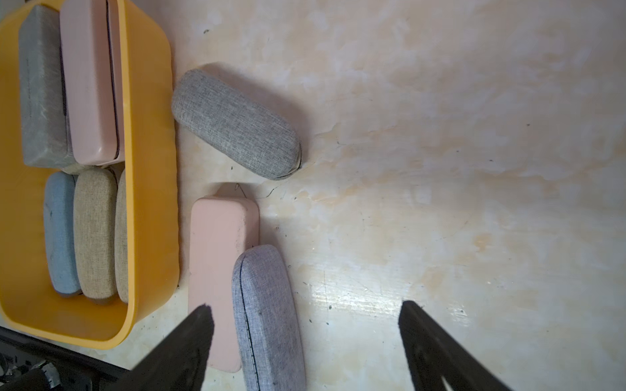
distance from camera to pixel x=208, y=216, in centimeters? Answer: 23.2 cm
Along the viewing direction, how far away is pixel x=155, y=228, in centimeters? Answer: 23.2 cm
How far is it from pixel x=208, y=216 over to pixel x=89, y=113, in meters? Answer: 0.159 m
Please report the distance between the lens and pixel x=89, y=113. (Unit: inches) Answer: 8.9 in
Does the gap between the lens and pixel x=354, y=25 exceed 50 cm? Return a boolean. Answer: False
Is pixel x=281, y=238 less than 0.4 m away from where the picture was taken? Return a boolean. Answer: True
